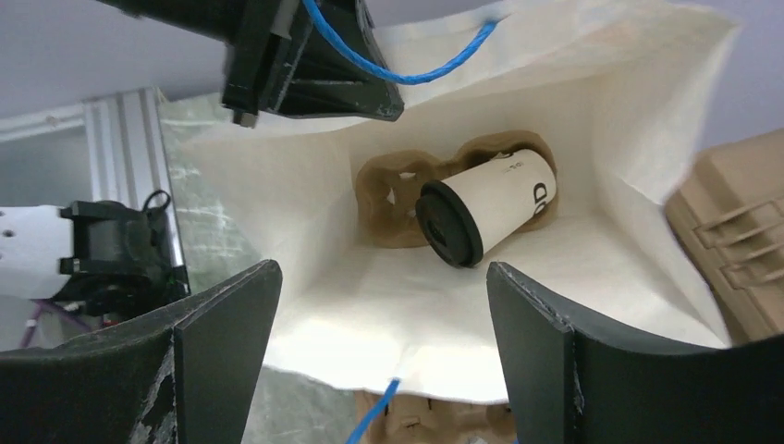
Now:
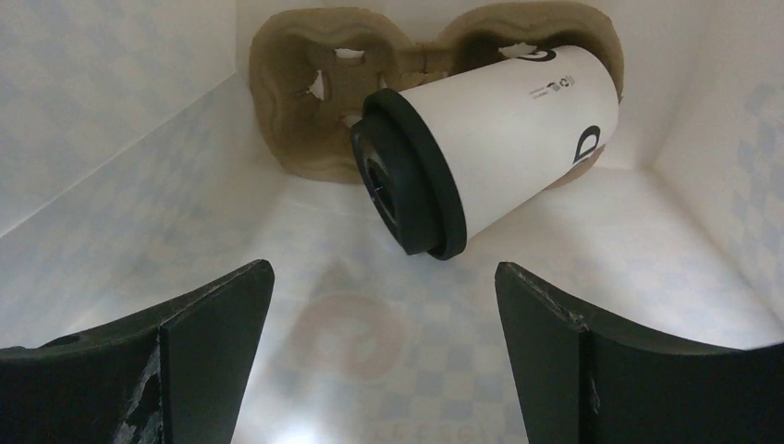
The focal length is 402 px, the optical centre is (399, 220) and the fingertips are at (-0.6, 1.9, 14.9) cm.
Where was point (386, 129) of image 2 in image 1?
[436, 197]
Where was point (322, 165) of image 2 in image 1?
[397, 237]
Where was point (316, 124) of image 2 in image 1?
[392, 217]
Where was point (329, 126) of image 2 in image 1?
[400, 217]
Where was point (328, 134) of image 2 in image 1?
[400, 222]
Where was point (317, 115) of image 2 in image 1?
[393, 212]
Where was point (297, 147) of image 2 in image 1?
[382, 230]
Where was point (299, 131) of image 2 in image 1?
[383, 222]
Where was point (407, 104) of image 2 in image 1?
[444, 184]
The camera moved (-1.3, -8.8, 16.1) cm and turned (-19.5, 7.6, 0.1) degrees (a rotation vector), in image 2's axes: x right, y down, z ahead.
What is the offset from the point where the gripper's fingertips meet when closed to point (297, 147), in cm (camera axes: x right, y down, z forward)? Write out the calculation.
Same point in image 1: (382, 230)
Lens distortion: small
With the camera's turn undone = (382, 230) rotated by (19.5, -7.6, -0.1) degrees = (325, 88)
Shift in y = 88 - 147 = -59 px
Pixels from centre = 88 - 220 = -132 px
Depth = (focal length · move down - pixels from centre · move ahead) / shift = (402 · (-8.8) - (-132) · 16.1) / (-59) = (-3537.6 - (-2125.2)) / (-59) = -1412.4 / (-59) = 23.9 cm
Right of the camera = (x - centre x) · depth / focal length = (297 - 399) · 23.9 / 402 = -6.1 cm
Down from the camera = (y - centre y) · depth / focal length = (147 - 220) · 23.9 / 402 = -4.3 cm
Offset = (right, down, depth) - fingertips = (-6.1, -4.3, 23.9) - (-0.6, 1.9, 14.9) = (-5.5, -6.2, 9.0) cm
If I closed now, would that point be between the fingertips? no
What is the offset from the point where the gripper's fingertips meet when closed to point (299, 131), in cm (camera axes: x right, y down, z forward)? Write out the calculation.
Same point in image 1: (383, 222)
Lens distortion: small
With the camera's turn undone = (383, 222) rotated by (19.5, -7.6, -0.1) degrees = (326, 79)
Shift in y = 79 - 131 = -52 px
Pixels from centre = 79 - 220 = -141 px
Depth = (focal length · move down - pixels from centre · move ahead) / shift = (402 · (-8.8) - (-141) · 16.1) / (-52) = (-3537.6 - (-2270.1)) / (-52) = -1267.5 / (-52) = 24.4 cm
Right of the camera = (x - centre x) · depth / focal length = (299 - 399) · 24.4 / 402 = -6.1 cm
Down from the camera = (y - centre y) · depth / focal length = (131 - 220) · 24.4 / 402 = -5.4 cm
Offset = (right, down, depth) - fingertips = (-6.1, -5.4, 24.4) - (-0.6, 1.9, 14.9) = (-5.5, -7.3, 9.5) cm
If I closed now, would that point be between the fingertips? no
